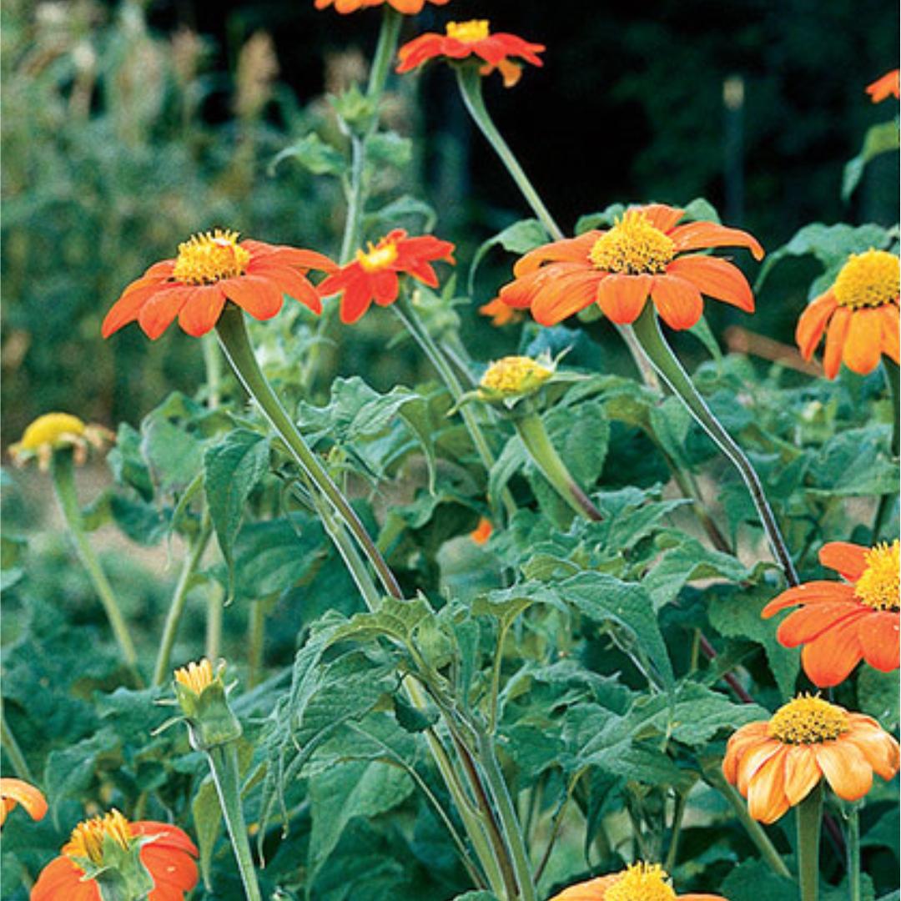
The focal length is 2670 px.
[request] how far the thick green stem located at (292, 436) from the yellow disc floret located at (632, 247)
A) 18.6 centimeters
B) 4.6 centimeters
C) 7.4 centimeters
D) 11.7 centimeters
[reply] D)
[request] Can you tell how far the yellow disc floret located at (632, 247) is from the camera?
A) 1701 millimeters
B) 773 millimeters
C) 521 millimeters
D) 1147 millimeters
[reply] B)
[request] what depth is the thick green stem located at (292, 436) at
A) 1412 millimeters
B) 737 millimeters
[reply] B)
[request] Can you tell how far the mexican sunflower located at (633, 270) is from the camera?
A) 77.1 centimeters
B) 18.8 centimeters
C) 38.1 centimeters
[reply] A)
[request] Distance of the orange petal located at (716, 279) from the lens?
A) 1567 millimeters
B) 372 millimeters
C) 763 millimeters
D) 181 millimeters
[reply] C)
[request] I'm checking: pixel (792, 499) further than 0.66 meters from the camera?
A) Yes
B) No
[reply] A)
